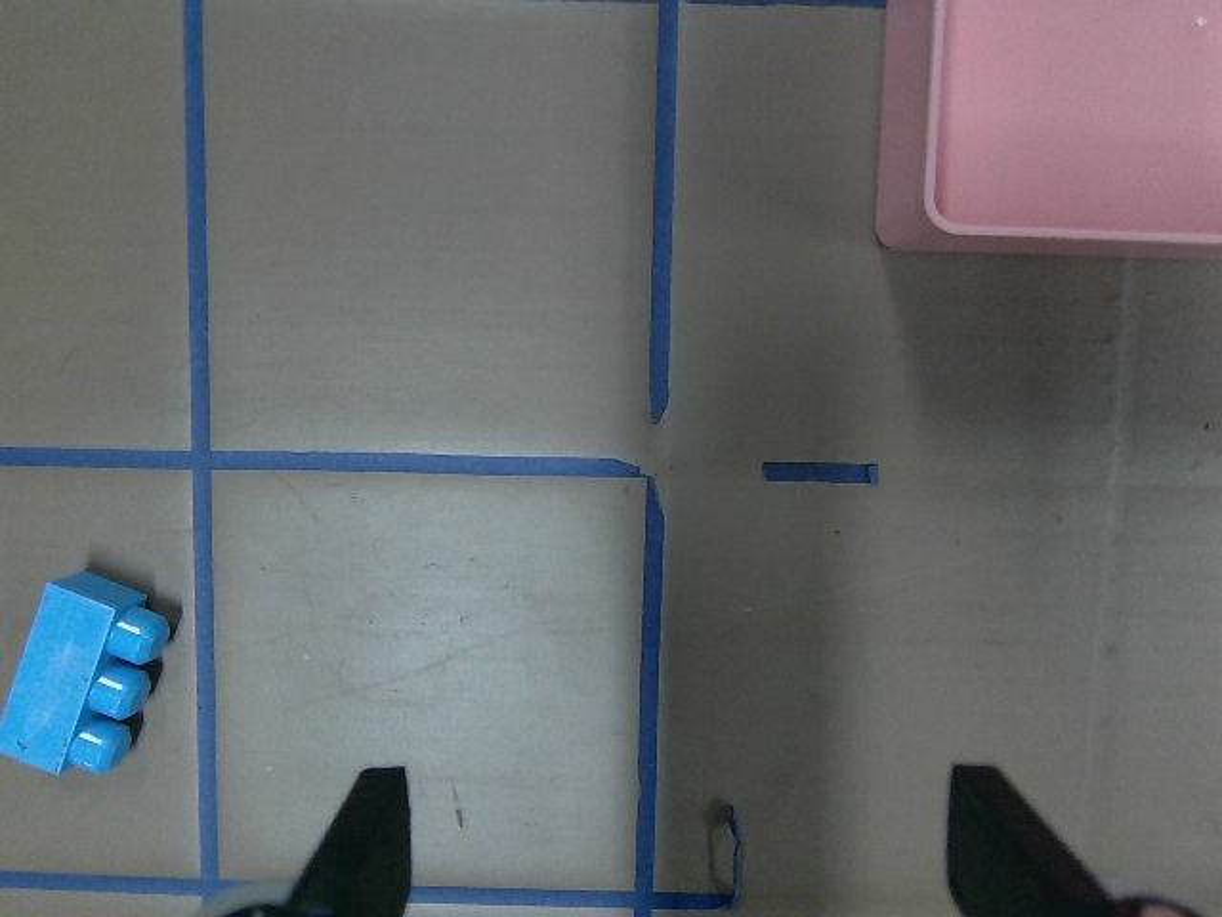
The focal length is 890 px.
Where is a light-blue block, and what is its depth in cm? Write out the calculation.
Position in the image: (79, 682)
Endpoints: (50, 772), (116, 585)
Size in the image = √((116 - 50)² + (772 - 585)²) = 198 px
Real size ≈ 10.0 cm
Depth = focal length · real size / size in the image = 890 · 10.0 / 198 = 44.9 cm
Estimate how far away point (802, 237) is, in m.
0.45
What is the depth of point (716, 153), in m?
0.45
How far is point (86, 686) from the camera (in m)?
0.45
